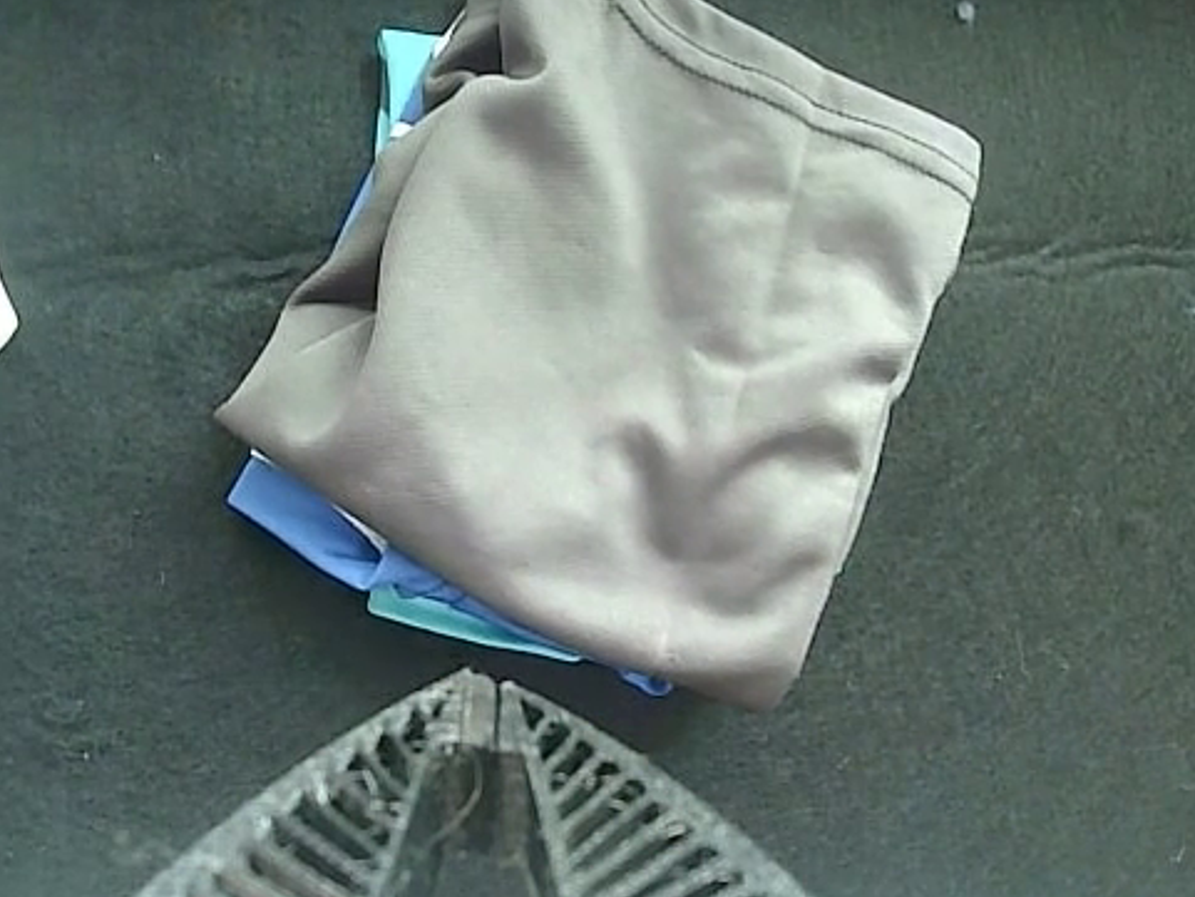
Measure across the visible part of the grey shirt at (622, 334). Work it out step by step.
Physical span: about 17.1 cm
Opposite edges: (477, 597), (783, 46)
Span in pixels = sqrt((783 - 477)^2 + (597 - 46)^2) = 630 px
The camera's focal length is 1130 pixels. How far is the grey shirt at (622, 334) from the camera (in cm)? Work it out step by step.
Depth = focal length * physical span / span in pixels = 1130 * 17.1 / 630 = 30.7 cm
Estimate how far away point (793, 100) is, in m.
0.30
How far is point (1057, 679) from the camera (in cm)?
39.6
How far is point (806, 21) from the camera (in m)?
0.40
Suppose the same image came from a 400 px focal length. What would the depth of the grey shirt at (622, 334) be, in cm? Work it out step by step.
Depth = focal length * physical span / span in pixels = 400 * 17.1 / 630 = 10.9 cm
